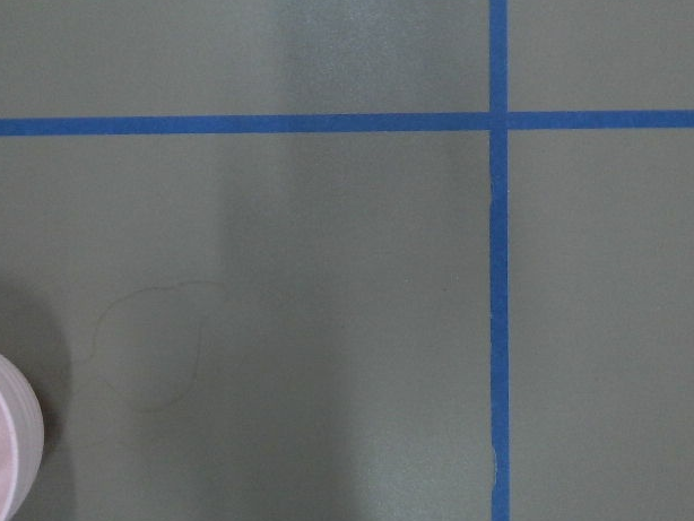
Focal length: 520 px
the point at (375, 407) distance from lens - 29.8 centimeters
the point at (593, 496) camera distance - 29.5 centimeters
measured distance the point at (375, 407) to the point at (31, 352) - 20.2 centimeters
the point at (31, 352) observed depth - 30.3 centimeters
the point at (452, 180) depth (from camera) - 29.8 centimeters
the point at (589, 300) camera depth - 29.6 centimeters
